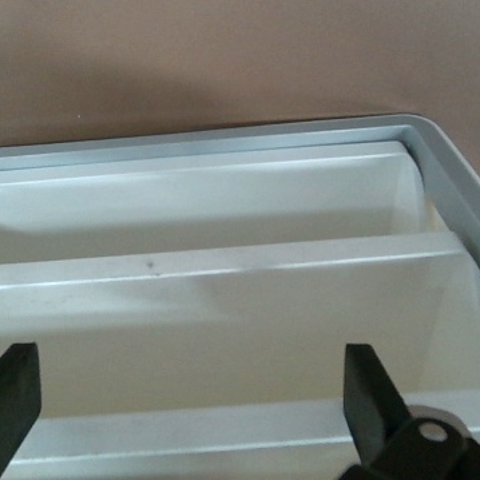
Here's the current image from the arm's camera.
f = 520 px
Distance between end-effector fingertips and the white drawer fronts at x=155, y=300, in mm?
About 43mm.
